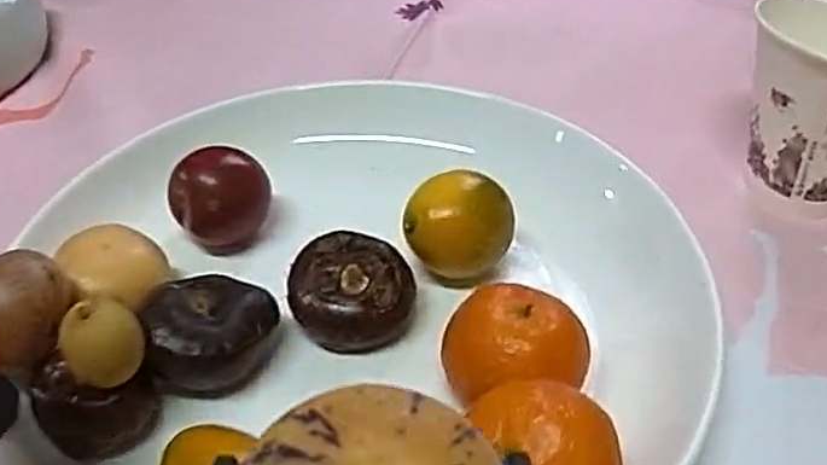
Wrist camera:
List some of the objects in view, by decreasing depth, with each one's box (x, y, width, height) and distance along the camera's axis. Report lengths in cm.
1. small yellow fruit: [403, 170, 113, 113]; 25.5 cm
2. dark brown water chestnut: [287, 231, 130, 123]; 24.6 cm
3. dark brown water chestnut: [141, 274, 140, 123]; 23.2 cm
4. dark brown water chestnut: [30, 354, 133, 109]; 21.4 cm
5. small yellow fruit: [57, 297, 89, 92]; 20.6 cm

